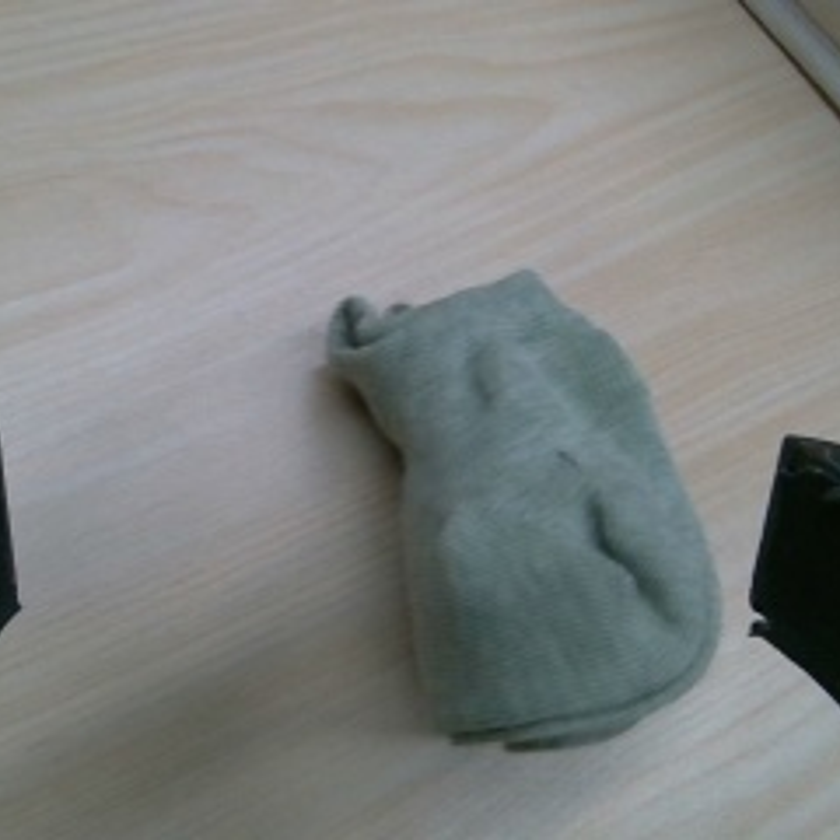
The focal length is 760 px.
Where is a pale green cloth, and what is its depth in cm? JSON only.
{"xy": [554, 547], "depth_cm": 11.9}
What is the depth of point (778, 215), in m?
0.21
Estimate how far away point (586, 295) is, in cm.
19.0
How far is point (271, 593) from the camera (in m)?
0.15
